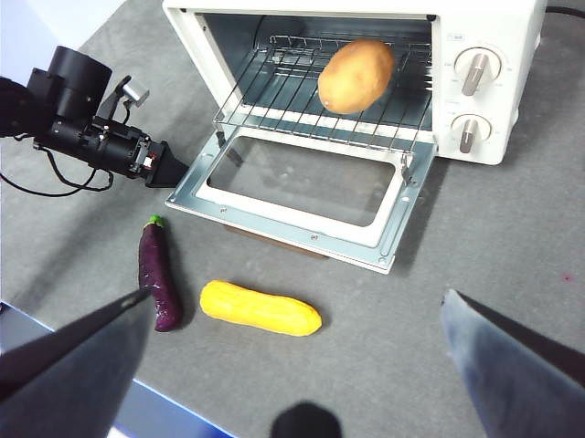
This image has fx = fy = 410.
the tan-brown potato z distance from camera - 16.1 inches
object width the tan-brown potato - 2.5 inches
depth to the cream-white oven - 14.8 inches
the dark purple eggplant distance from viewpoint - 18.4 inches
